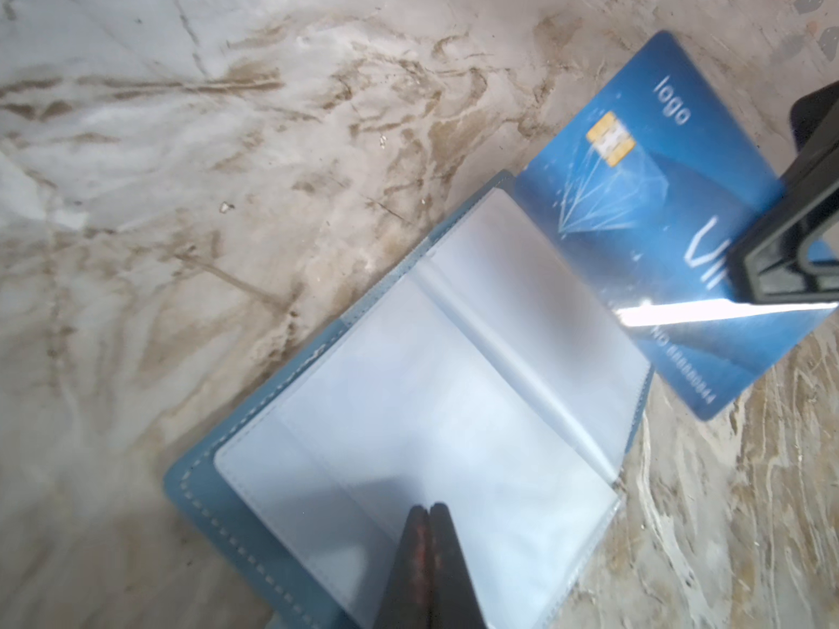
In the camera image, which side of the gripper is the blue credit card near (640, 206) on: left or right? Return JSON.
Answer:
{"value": "right"}
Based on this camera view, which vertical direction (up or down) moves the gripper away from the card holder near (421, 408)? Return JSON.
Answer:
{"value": "down"}
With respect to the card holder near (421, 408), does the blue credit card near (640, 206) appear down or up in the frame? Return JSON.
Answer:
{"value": "up"}
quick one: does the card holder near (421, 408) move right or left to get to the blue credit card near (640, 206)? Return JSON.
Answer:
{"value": "right"}
